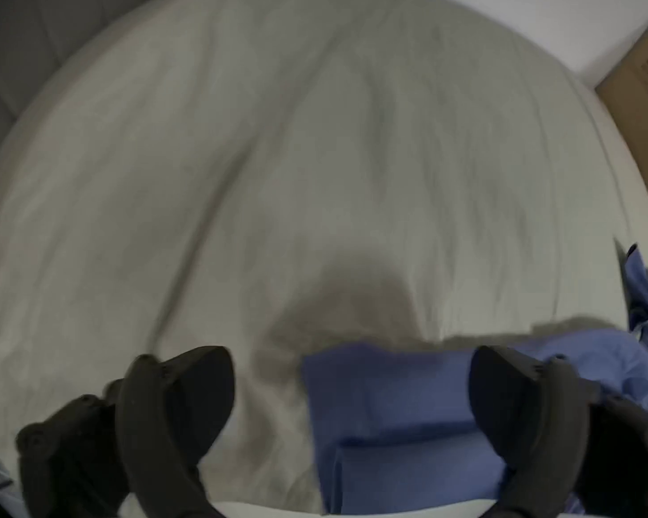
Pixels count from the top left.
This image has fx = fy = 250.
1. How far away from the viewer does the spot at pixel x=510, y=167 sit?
164 mm
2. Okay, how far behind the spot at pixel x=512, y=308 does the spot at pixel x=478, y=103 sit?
54 mm
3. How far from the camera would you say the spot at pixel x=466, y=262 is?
136 mm
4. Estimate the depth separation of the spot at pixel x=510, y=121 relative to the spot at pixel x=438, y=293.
53 mm
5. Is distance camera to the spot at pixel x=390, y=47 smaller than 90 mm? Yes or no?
no
